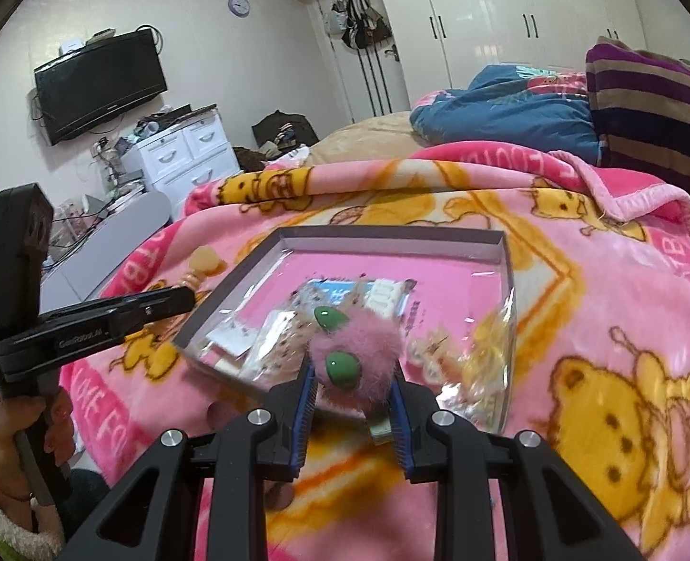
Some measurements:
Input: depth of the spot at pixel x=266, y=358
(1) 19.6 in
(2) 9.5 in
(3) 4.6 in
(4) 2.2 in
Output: (2)
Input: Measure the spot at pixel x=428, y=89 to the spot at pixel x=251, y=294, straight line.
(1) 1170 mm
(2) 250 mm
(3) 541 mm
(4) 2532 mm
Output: (4)
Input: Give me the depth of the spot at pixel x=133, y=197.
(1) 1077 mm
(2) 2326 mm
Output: (1)
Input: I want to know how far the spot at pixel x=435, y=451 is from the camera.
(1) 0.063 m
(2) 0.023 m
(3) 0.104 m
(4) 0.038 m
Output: (1)
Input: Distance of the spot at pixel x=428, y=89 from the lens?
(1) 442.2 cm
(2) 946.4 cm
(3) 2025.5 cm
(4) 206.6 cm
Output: (4)
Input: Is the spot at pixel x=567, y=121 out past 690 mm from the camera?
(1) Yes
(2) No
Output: (2)
